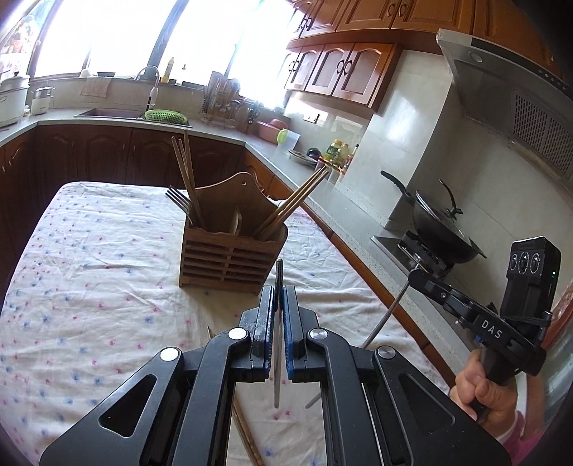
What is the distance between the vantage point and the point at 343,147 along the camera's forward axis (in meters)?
1.263

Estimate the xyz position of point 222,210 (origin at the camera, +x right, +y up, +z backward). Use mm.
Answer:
(-82, 38, -335)

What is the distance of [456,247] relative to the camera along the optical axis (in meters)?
0.511

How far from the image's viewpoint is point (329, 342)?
0.072 meters

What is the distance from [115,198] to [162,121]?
3.046 ft

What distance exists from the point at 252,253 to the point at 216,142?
44.49 inches

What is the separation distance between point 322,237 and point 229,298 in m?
0.401

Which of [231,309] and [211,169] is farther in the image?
[211,169]

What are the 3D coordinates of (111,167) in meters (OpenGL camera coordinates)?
(-0.967, 0.398, -0.998)

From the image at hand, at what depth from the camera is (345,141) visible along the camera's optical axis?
1.329 meters

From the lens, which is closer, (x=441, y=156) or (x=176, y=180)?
(x=441, y=156)

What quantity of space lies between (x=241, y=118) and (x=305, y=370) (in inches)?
70.47

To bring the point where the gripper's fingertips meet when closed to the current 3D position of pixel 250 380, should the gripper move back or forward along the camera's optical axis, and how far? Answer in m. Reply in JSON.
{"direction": "back", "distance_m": 0.065}

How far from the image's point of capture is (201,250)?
0.980 feet

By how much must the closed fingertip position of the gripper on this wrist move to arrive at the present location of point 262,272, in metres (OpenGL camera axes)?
(-0.021, -0.026, -0.223)

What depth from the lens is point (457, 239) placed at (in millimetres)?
492

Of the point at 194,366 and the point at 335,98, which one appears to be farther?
the point at 335,98

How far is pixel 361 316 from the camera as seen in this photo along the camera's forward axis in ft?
1.406

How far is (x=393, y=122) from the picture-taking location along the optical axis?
0.805 metres

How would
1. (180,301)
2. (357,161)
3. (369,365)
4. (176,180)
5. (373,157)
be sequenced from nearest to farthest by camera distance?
(369,365)
(180,301)
(373,157)
(357,161)
(176,180)

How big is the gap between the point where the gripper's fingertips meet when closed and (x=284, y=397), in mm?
206

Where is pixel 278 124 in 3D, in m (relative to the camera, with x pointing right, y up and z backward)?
(0.025, 0.916, -1.673)

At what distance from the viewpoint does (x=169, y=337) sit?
0.814 ft

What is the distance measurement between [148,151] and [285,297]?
4.332ft

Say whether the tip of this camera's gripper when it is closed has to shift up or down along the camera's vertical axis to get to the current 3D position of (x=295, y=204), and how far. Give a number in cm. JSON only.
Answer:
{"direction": "up", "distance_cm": 8.1}

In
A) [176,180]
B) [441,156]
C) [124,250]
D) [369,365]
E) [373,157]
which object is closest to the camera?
[369,365]

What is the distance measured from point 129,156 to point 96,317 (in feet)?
3.812
